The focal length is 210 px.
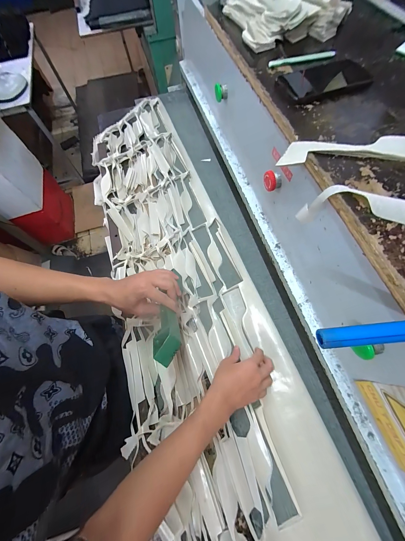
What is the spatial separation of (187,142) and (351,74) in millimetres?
562

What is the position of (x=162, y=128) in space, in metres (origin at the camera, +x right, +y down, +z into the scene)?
(-0.158, -0.562, 0.838)

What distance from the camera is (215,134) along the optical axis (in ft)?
2.18

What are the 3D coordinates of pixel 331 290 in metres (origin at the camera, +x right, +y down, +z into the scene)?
(0.220, 0.034, 0.361)

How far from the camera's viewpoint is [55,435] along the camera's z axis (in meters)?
0.28

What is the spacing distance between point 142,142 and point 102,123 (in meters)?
0.27

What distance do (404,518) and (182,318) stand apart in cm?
47.5

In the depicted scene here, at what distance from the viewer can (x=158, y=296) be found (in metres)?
0.39

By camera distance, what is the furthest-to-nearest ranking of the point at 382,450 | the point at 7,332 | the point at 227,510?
the point at 227,510
the point at 382,450
the point at 7,332

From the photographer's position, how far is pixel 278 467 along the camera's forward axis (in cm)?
41.6

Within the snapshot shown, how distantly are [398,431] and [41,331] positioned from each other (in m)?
0.53

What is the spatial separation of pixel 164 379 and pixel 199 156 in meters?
0.73

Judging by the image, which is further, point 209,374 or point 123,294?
point 209,374

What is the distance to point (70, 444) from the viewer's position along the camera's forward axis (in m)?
0.29

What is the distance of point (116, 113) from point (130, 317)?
891 mm

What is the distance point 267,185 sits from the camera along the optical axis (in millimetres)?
426

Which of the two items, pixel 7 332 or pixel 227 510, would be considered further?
pixel 227 510

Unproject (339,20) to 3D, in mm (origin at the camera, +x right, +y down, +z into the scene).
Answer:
(285, -518, 440)

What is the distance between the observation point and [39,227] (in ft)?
5.54

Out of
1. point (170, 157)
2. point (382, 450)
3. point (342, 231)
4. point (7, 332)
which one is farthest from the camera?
point (170, 157)

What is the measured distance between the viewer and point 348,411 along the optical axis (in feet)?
1.23

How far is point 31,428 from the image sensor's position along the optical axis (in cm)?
23.5

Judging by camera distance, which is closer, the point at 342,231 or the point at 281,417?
the point at 342,231
